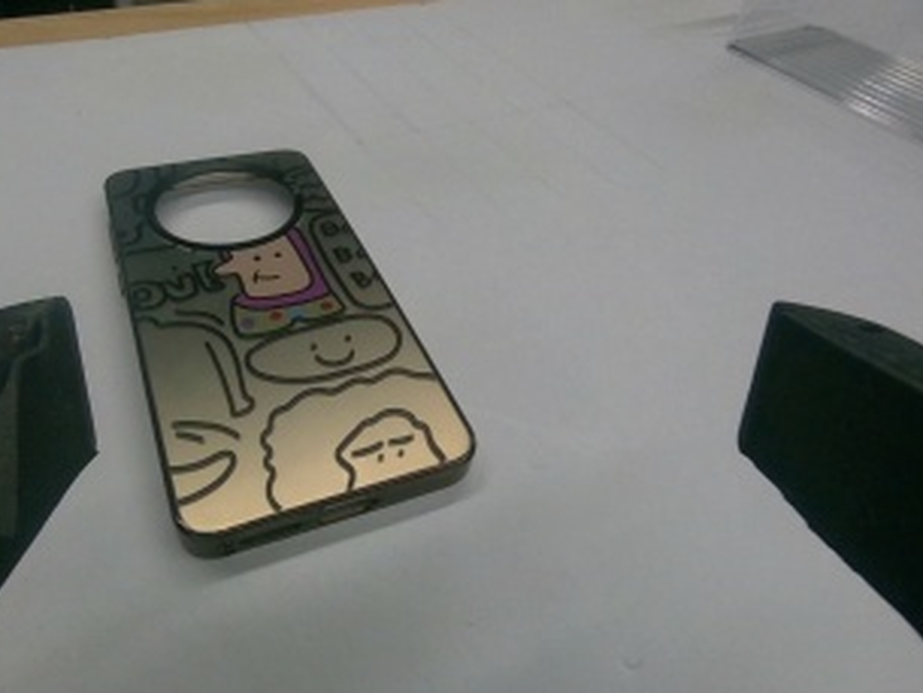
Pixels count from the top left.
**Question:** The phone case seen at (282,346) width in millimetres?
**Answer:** The phone case seen at (282,346): about 78 millimetres.

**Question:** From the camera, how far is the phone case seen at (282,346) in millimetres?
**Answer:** Estimated at 193 millimetres.

